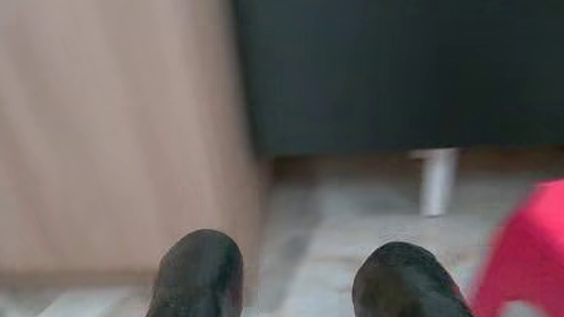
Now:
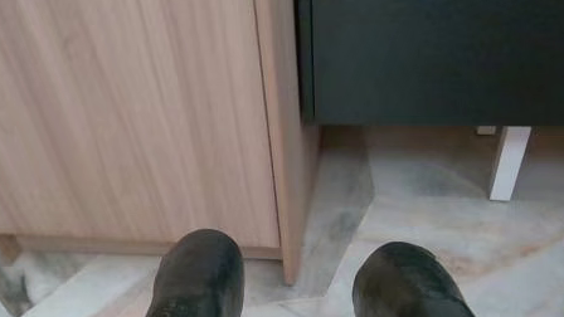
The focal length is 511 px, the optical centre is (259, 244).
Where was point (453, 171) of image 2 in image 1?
[392, 193]
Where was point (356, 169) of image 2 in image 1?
[305, 197]
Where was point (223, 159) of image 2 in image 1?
[178, 191]
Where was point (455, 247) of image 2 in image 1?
hidden
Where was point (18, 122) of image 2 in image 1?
out of view
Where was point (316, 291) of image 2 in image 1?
[272, 307]
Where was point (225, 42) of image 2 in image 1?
[173, 89]
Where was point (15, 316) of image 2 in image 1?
out of view
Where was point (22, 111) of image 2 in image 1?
out of view
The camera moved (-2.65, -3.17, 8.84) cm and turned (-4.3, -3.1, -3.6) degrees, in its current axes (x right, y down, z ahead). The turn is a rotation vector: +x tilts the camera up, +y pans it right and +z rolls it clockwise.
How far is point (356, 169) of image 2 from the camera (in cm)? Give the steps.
Match in image 1: (305, 197)
Lens distortion: small
With the camera's turn undone = (305, 197) rotated by (4.3, 3.1, 3.6) degrees = (338, 161)
Parallax in x = 338 - 356 = -18 px
Pixels from centre = 338 - 259 = 79 px
Depth = (focal length * move right - pixels from centre * move ahead) / parallax = (511 * (-2.65) - 79 * 8.84) / (-18) = (-1354.15 - 698.36) / (-18) = -2052.51 / (-18) = 114.0 cm
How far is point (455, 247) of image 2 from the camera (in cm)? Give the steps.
Match in image 1: hidden, so can't triangulate
Depth ≈ 92.7 cm
